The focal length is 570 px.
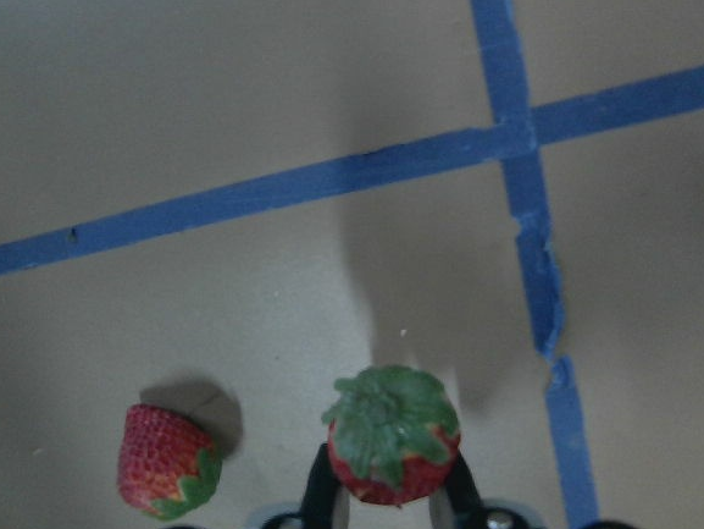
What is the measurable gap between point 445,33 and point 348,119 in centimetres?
3.2

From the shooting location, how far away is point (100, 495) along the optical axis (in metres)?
0.210

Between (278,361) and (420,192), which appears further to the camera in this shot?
(278,361)

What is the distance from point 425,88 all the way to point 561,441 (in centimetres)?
10.8

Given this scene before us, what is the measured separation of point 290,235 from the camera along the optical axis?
16.5 cm

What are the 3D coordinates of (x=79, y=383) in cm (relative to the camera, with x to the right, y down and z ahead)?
(-9.6, 4.2, 19.7)

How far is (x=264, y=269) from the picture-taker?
0.558 ft

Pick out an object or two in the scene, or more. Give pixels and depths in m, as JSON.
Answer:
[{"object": "strawberry", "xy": [392, 437], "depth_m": 0.133}]

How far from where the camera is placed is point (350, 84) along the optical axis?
150mm

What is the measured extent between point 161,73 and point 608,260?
0.435 ft

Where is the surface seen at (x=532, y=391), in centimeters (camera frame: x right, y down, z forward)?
(5.2, 3.7, 16.4)

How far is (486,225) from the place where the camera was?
0.154 metres

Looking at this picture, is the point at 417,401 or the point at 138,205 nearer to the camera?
the point at 417,401

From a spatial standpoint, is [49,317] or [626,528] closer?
[626,528]

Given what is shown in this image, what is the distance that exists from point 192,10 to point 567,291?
0.127 meters

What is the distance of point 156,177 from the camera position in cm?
16.9

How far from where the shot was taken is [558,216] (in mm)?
150

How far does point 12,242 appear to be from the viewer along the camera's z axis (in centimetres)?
18.5
